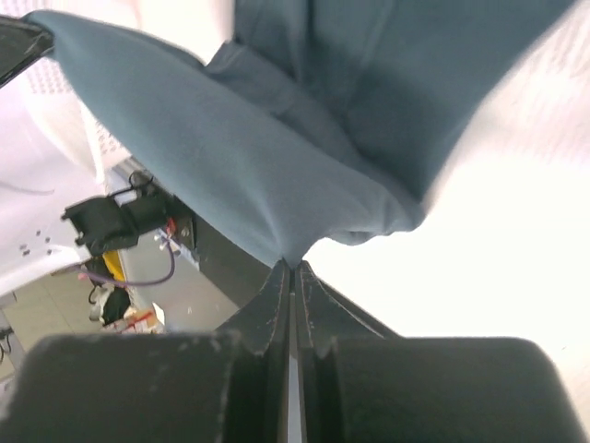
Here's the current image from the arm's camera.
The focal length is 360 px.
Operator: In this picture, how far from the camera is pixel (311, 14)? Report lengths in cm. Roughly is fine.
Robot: about 28 cm
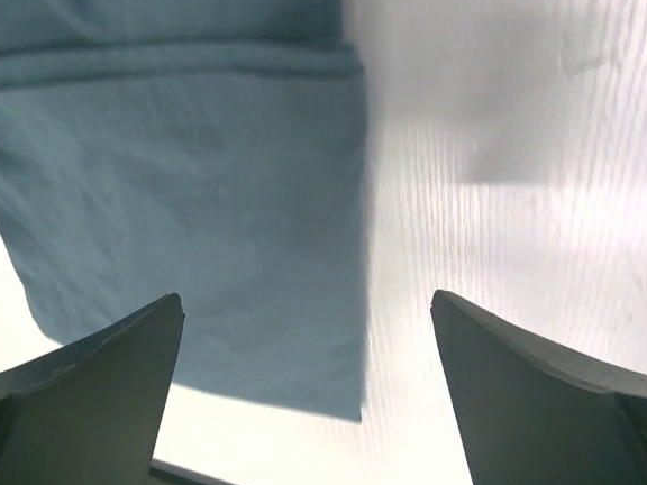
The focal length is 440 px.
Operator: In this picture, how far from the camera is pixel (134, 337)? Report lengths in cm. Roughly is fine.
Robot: about 11 cm
